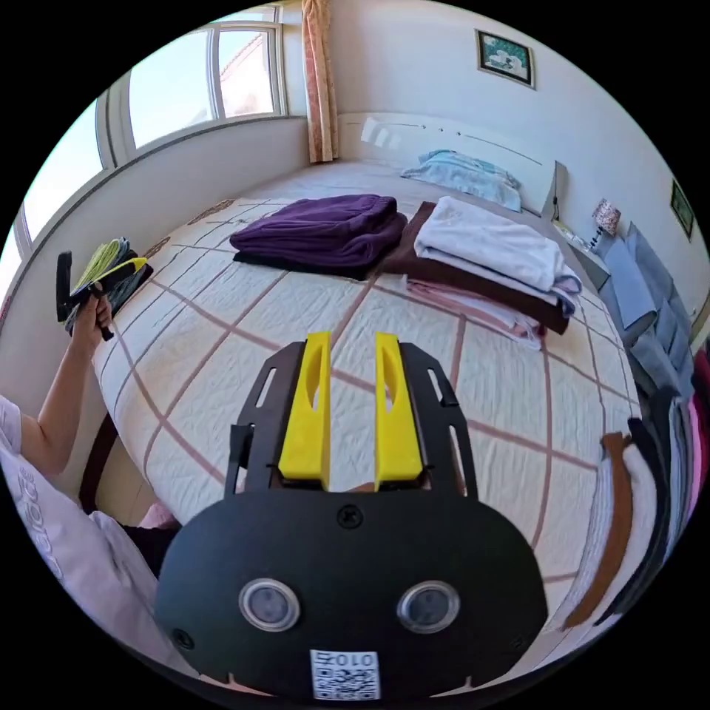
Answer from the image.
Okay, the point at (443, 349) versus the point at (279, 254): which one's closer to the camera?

The point at (443, 349)

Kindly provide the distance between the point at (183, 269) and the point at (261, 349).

0.501 m

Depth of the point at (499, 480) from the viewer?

0.201 m

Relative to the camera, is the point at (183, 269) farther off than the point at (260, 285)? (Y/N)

Y

